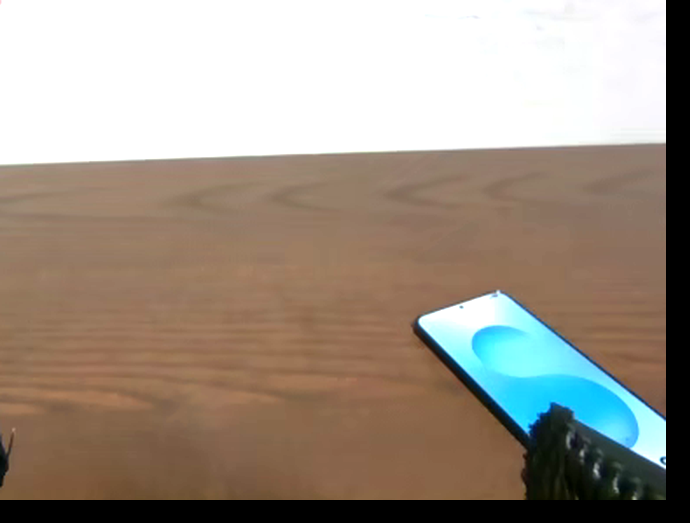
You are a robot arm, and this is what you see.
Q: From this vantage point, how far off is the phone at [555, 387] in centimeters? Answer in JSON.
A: {"value_cm": 33.2}
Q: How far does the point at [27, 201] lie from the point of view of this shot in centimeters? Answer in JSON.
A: {"value_cm": 49.4}
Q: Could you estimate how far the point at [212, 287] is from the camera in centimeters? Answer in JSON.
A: {"value_cm": 40.3}
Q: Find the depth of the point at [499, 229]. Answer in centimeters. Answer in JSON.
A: {"value_cm": 49.3}
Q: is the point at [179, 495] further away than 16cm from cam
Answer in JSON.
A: {"value": true}
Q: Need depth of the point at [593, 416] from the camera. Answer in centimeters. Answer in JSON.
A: {"value_cm": 31.6}
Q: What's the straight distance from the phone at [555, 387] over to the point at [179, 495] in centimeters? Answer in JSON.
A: {"value_cm": 21.1}
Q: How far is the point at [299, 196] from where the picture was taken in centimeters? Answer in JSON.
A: {"value_cm": 52.9}
